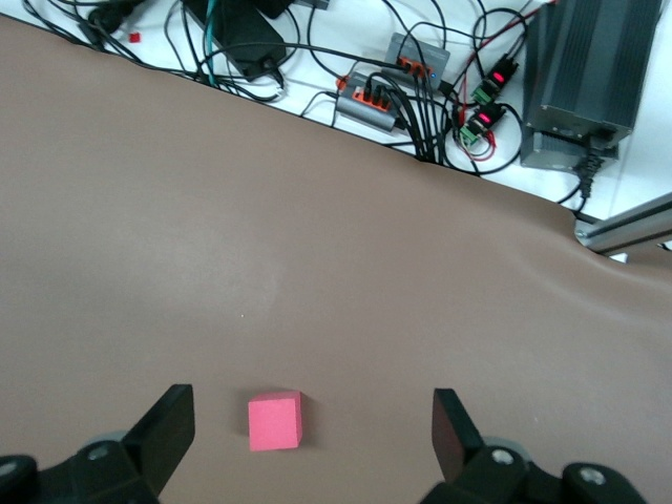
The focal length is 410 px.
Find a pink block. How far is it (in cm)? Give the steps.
Pixel: (274, 412)
Edge pixels: (249, 422), (301, 419)
Size in the image = √((301 - 249)² + (422 - 419)²) = 52 px
Actual size ≈ 6.4 cm
Distance = focal length · actual size / size in the image = 410 · 6.4 / 52 = 50.5 cm
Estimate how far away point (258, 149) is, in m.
0.629
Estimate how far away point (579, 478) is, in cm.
9.5
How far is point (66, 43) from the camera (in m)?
0.669
